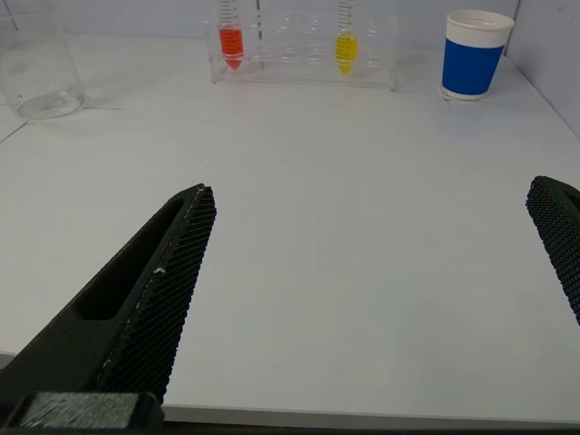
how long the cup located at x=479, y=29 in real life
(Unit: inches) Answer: 4.2 in
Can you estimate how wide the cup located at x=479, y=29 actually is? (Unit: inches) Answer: 2.5 in
